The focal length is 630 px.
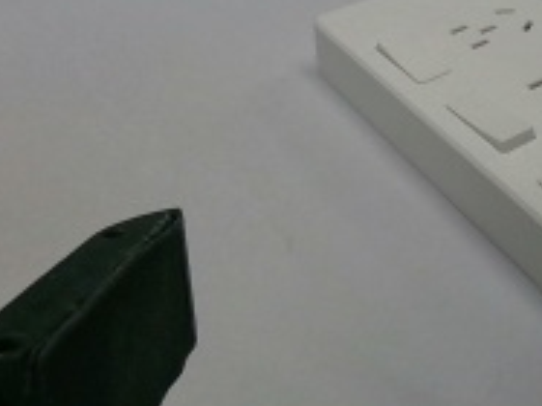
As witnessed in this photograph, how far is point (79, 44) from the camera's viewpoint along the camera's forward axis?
12.21 inches

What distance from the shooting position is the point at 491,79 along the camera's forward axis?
0.207m

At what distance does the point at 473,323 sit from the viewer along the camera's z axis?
0.169m

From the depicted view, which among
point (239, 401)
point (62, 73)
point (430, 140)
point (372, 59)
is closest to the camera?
point (239, 401)

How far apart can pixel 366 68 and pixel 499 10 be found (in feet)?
0.211

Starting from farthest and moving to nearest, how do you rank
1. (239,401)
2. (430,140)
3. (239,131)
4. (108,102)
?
1. (108,102)
2. (239,131)
3. (430,140)
4. (239,401)

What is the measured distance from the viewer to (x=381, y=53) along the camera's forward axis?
0.750 ft

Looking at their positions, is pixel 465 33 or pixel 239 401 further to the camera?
pixel 465 33

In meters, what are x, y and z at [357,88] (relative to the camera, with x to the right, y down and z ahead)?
(0.033, -0.043, 0.237)

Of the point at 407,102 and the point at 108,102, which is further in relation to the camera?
the point at 108,102

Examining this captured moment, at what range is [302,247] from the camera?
0.200 metres

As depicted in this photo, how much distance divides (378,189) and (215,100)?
0.086m

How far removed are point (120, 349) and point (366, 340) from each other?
0.106m

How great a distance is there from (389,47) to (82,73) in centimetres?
13.7

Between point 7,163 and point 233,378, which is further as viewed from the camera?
point 7,163

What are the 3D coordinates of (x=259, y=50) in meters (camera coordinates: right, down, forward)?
(-0.004, -0.067, 0.286)

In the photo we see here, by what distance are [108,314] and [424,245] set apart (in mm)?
133

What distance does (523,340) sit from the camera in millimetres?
162

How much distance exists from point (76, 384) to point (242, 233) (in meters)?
0.139

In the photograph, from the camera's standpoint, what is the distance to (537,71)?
8.12 inches

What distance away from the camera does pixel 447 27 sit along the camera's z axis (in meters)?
0.234

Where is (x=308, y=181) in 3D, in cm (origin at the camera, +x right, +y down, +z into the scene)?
(1.4, -0.8, 22.1)

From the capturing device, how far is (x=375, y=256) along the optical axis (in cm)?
19.2
